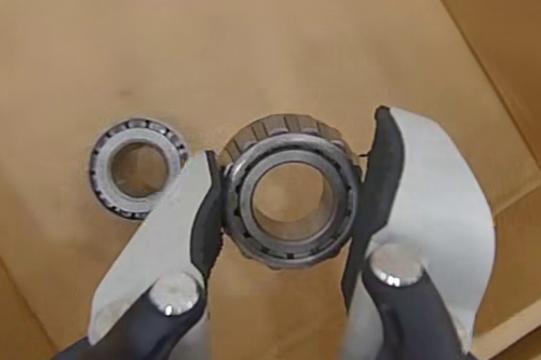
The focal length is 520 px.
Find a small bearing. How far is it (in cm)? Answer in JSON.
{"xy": [267, 144], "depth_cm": 11.9}
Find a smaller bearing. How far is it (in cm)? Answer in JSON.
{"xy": [127, 192], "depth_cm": 18.8}
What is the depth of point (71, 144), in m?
0.195
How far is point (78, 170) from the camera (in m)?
0.195
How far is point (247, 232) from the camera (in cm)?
12.5
